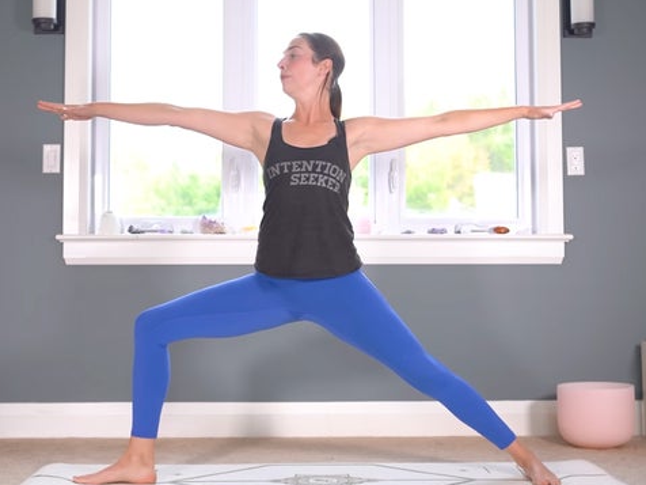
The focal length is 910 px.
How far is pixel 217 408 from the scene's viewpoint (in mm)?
3896

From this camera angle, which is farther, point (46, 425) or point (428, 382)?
point (46, 425)

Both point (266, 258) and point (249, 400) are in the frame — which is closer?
point (266, 258)

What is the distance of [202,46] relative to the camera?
4134 mm

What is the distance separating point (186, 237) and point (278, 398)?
2.61ft

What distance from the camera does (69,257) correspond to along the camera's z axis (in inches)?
153

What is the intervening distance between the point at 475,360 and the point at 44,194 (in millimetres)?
2002

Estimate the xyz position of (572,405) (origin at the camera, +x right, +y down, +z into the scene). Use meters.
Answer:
(0.98, 0.64, 3.59)

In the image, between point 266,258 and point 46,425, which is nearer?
point 266,258

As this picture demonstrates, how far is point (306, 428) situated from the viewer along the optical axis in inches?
153

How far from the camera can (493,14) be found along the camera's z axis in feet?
13.8

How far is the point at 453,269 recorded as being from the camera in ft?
13.0

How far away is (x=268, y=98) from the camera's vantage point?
4.12 metres

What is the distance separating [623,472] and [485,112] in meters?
1.32

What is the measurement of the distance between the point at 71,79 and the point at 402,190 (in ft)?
5.01

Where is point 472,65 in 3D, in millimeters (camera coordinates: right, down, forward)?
(687, -808, 4185)

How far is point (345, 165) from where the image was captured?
113 inches

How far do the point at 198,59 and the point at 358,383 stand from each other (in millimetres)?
1617

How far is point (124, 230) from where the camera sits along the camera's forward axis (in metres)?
4.09

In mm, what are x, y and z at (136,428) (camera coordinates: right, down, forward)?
(-575, 573, 2815)

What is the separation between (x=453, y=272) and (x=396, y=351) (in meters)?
1.35
